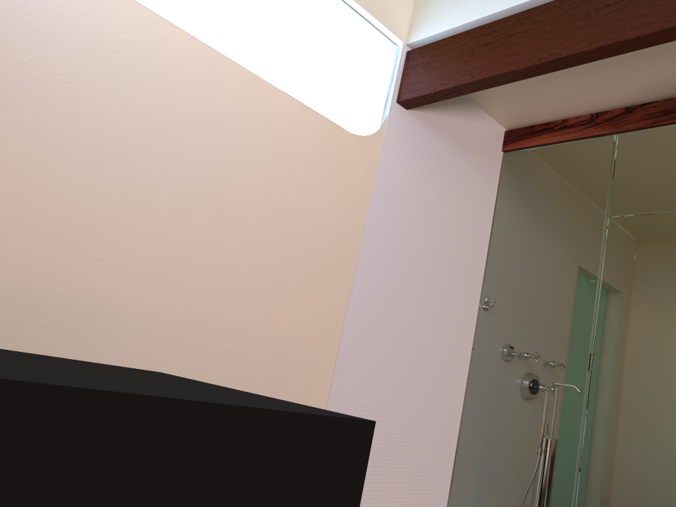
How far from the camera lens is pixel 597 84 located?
3.02m

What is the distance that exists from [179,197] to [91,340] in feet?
1.86

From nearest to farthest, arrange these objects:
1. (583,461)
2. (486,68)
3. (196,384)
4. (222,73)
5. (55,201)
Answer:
1. (196,384)
2. (55,201)
3. (222,73)
4. (486,68)
5. (583,461)

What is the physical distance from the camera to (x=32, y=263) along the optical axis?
1697mm

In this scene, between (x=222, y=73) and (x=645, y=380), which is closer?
(x=222, y=73)

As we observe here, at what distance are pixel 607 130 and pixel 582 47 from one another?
1051 millimetres

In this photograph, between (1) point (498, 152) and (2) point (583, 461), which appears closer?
(2) point (583, 461)

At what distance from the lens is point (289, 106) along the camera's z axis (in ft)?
7.91

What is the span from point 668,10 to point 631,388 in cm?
161

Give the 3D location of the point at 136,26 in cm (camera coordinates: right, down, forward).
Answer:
(-67, -84, 196)

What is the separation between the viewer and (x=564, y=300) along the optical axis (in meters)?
3.06

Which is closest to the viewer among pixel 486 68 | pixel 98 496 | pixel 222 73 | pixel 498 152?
pixel 98 496

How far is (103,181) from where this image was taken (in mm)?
1851

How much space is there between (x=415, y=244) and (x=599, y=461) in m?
1.34

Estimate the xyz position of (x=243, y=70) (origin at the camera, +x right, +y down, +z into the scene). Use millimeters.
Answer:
(-363, -797, 2258)

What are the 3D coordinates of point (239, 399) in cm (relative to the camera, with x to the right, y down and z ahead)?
(-17, 22, 103)

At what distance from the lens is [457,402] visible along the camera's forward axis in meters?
3.26

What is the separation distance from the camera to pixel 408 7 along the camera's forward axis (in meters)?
3.01

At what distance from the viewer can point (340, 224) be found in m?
2.60

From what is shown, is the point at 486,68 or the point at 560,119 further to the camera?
the point at 560,119

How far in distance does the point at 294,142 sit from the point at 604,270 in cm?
171

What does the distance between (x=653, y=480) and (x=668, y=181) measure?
1421 mm

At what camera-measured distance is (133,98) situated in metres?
1.93
